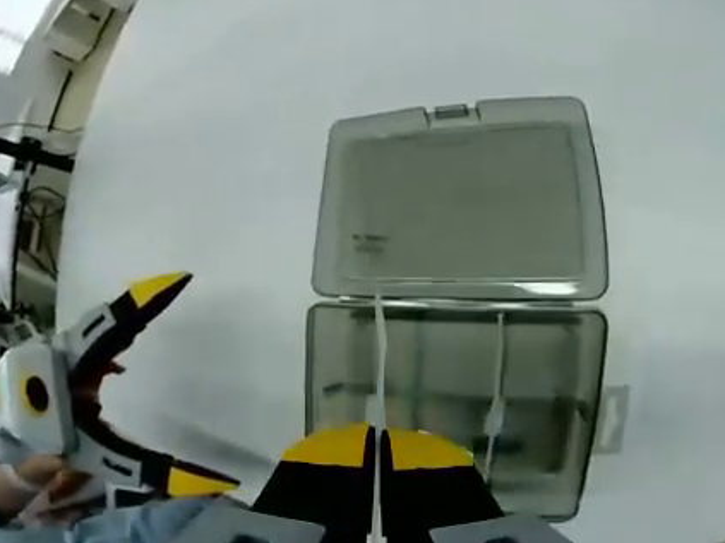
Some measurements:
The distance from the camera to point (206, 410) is 11.9 in.
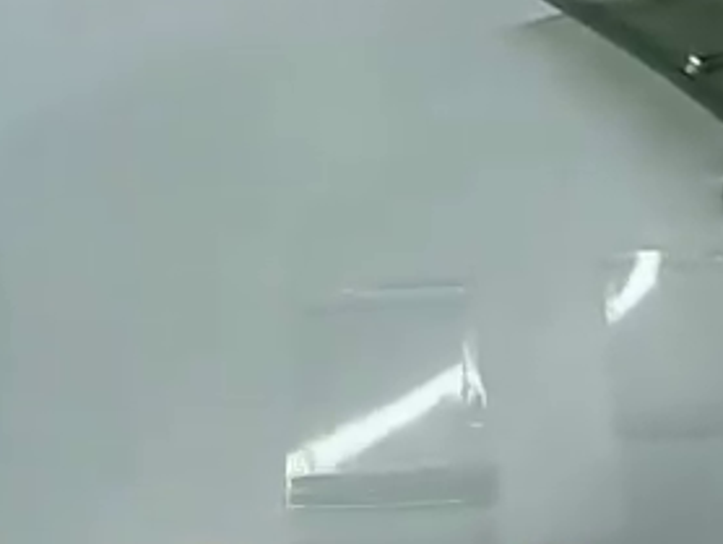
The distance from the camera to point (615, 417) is 5.3 in.
